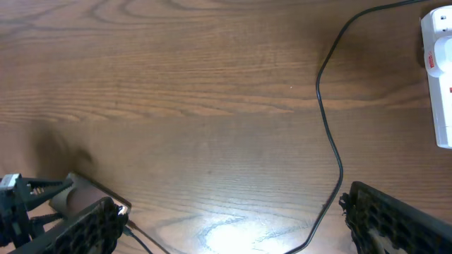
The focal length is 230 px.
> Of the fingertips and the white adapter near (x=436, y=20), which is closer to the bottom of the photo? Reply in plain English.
The fingertips are nearer the bottom of the photo than the white adapter near (x=436, y=20).
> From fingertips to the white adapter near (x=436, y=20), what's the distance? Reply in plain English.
43.0 centimetres.
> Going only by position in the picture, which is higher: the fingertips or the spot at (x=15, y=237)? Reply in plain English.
The fingertips are higher in the picture.
